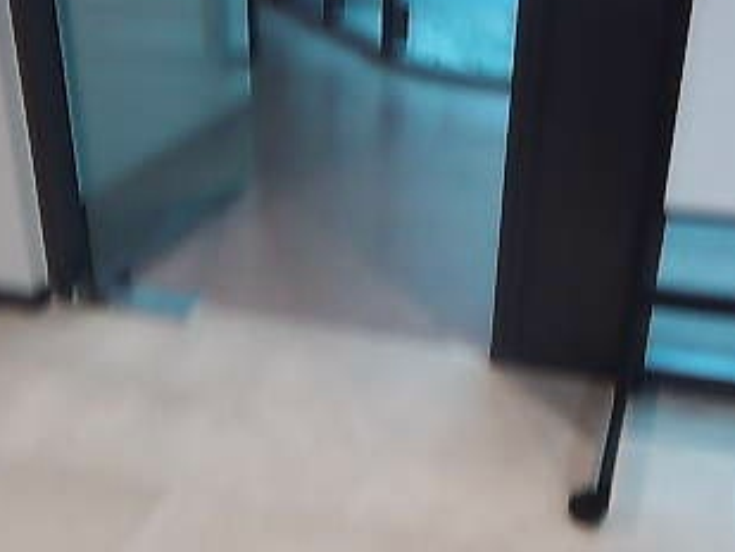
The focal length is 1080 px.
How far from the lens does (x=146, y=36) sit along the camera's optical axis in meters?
2.73

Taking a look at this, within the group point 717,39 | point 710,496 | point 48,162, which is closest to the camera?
point 717,39

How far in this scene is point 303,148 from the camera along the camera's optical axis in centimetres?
377.2

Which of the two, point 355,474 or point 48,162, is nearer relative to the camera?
point 355,474

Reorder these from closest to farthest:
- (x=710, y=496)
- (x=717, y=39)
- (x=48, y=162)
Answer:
(x=717, y=39) → (x=710, y=496) → (x=48, y=162)

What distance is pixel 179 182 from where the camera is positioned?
300.4 cm

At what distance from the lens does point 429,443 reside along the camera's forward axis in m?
2.02

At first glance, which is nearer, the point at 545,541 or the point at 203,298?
the point at 545,541

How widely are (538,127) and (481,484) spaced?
2.267 ft

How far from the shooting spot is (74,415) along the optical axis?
211.3cm

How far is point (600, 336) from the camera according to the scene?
2222 mm

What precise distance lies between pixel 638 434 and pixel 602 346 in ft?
0.74

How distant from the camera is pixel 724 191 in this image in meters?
1.78

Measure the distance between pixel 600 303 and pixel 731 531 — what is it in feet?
1.85

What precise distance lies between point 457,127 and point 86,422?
7.505 feet

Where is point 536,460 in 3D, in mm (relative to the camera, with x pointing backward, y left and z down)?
(-1976, -311, 338)

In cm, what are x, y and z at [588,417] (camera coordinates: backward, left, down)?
(-212.7, -43.5, 27.9)

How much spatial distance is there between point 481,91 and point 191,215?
1814mm

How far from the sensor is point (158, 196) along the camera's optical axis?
9.452ft

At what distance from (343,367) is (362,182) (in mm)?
1234

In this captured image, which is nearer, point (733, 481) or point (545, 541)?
point (545, 541)

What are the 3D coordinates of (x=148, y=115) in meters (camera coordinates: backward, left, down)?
(-2.774, 0.555, -0.405)

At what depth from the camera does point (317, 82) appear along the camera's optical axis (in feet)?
15.38
